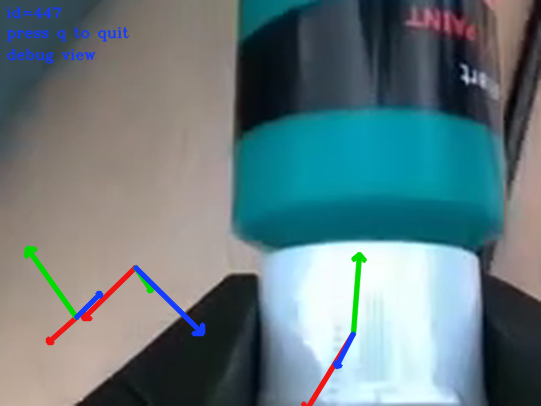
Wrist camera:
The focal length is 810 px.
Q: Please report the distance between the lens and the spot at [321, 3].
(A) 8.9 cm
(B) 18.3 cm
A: (A) 8.9 cm
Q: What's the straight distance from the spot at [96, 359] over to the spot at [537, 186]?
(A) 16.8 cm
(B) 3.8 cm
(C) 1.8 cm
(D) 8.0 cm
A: (D) 8.0 cm
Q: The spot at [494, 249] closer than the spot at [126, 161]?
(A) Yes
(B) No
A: (A) Yes
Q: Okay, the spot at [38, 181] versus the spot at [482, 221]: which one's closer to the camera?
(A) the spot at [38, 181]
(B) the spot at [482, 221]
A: (B) the spot at [482, 221]
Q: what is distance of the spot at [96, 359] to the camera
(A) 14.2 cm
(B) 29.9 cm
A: (A) 14.2 cm
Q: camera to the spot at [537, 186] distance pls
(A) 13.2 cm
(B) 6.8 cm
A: (A) 13.2 cm
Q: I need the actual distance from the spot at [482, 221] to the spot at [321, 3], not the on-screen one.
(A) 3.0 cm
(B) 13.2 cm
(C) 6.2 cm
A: (A) 3.0 cm
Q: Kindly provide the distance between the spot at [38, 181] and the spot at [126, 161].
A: 1.7 cm
